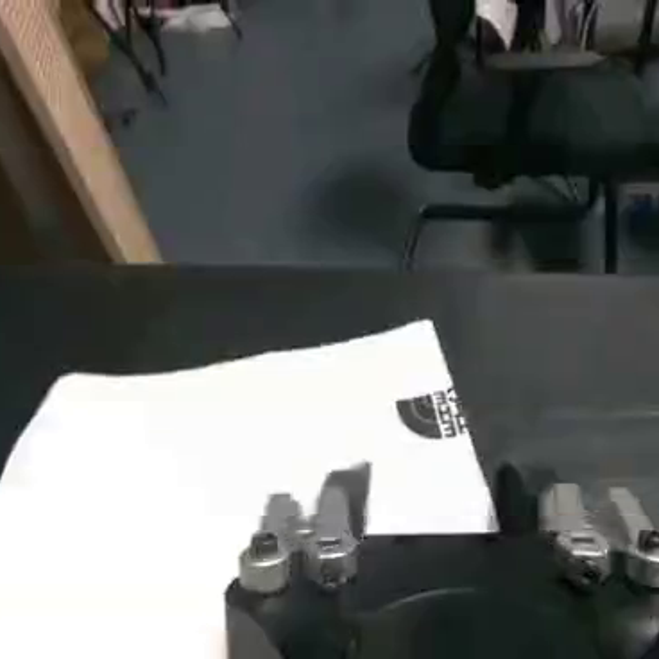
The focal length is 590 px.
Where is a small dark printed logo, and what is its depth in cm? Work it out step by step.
Location: (432, 418)
Edge pixels: (406, 424), (461, 410)
Span in the image = √((461 - 406)² + (424 - 410)²) = 57 px
True span ≈ 2.3 cm
Distance = focal length · true span / span in the image = 590 · 2.3 / 57 = 23.8 cm
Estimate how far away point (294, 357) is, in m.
0.265
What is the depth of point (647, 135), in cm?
121.3
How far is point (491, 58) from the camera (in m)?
1.116
